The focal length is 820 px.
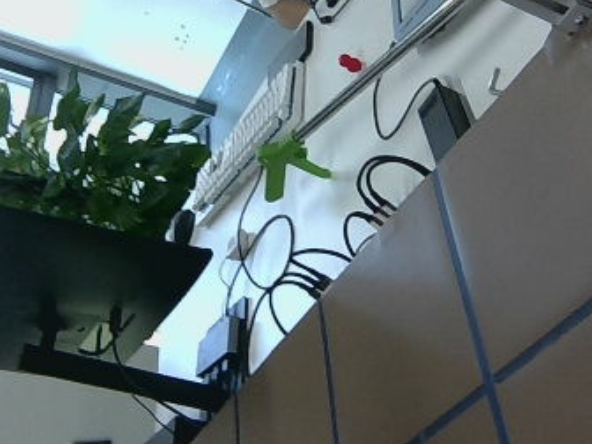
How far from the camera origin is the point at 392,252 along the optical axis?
0.858 metres

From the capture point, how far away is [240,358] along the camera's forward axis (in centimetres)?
130.6

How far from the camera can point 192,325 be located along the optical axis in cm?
158.7

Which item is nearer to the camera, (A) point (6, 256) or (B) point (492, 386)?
(B) point (492, 386)

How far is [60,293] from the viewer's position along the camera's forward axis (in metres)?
1.221

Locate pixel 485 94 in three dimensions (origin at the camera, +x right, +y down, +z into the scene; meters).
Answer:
(0.210, -0.142, 0.900)

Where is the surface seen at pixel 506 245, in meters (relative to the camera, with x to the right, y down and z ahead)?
(0.178, 0.020, 0.694)

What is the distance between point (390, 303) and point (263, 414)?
0.958 ft

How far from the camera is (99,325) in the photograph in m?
1.304

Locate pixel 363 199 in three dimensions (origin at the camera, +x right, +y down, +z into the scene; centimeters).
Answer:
(8.2, -2.7, 99.0)

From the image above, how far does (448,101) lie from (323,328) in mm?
299

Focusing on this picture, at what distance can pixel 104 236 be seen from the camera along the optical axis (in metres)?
1.123

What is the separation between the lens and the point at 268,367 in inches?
42.03

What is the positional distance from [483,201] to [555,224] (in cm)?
9.8

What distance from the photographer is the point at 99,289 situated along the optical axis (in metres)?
1.223

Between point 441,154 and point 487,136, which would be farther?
point 441,154

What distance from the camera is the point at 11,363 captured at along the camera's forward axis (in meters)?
1.378

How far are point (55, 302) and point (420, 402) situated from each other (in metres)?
0.677

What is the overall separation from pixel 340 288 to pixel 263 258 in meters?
0.428

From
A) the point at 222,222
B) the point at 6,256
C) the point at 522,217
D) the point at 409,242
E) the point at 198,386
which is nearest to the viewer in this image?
the point at 522,217

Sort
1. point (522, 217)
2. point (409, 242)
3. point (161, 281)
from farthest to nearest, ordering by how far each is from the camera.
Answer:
point (161, 281) → point (409, 242) → point (522, 217)

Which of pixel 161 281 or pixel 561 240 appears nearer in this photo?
pixel 561 240

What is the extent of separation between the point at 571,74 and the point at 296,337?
489 millimetres
